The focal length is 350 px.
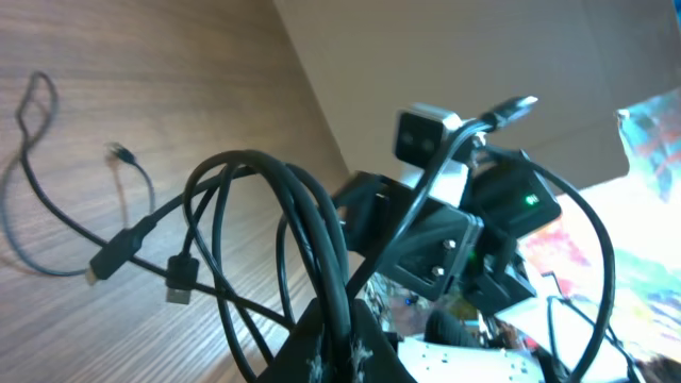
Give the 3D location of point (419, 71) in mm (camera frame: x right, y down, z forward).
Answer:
(195, -301, 857)

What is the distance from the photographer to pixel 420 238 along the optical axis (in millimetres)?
215

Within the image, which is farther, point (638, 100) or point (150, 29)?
point (638, 100)

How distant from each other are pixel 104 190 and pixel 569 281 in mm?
2601

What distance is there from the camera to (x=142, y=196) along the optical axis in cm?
41.7

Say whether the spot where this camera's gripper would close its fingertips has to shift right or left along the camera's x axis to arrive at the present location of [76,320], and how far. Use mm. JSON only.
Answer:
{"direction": "left", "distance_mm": 247}

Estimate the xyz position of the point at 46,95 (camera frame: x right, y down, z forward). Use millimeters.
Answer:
(-308, -102, 356)

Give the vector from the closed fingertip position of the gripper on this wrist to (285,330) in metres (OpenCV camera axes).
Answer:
(-0.090, 0.191, 0.467)

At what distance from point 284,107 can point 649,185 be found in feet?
6.917

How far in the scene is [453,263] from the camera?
0.228m

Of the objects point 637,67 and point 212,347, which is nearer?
point 212,347

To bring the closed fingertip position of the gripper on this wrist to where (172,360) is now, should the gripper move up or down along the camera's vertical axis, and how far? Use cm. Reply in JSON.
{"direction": "down", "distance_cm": 15.6}

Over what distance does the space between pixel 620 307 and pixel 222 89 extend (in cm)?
254.4

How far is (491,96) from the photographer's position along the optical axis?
0.821m

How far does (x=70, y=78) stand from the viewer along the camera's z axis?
38.3 cm

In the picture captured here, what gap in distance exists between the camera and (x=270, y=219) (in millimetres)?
620

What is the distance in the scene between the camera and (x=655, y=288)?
1.965 metres

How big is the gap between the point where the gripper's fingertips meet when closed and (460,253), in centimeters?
15.7

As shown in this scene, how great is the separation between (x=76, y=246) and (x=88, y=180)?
7.3 cm

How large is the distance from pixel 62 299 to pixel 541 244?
2.484m

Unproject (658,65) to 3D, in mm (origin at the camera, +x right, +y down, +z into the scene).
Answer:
(650, -261, 702)

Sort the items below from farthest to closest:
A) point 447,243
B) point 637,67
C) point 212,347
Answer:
point 637,67
point 212,347
point 447,243

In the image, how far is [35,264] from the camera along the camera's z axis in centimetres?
30.6

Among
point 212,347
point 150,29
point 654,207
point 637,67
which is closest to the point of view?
point 212,347

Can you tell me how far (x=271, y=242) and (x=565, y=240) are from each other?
2.213m

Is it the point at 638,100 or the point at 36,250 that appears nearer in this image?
the point at 36,250

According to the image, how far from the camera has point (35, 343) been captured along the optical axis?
0.289m
